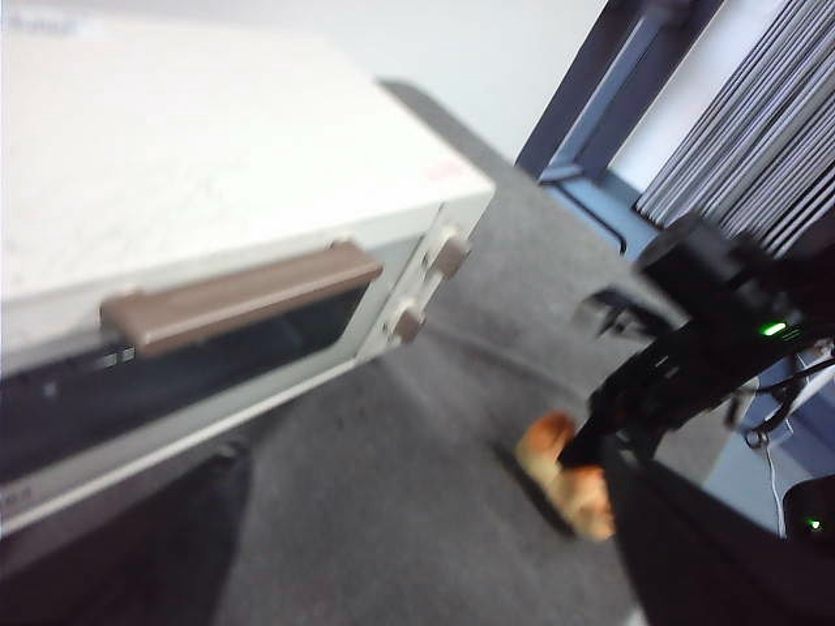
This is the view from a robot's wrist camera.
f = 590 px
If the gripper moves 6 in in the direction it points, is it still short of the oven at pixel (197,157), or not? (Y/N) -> Y
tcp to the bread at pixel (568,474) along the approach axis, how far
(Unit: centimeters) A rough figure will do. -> 29
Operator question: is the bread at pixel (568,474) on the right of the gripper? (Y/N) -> Y
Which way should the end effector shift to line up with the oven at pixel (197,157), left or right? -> left
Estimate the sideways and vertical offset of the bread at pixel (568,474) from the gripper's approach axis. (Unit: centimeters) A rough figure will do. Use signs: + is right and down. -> 11, 21
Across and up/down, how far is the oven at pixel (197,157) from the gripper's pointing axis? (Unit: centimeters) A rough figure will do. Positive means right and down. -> -11, -4
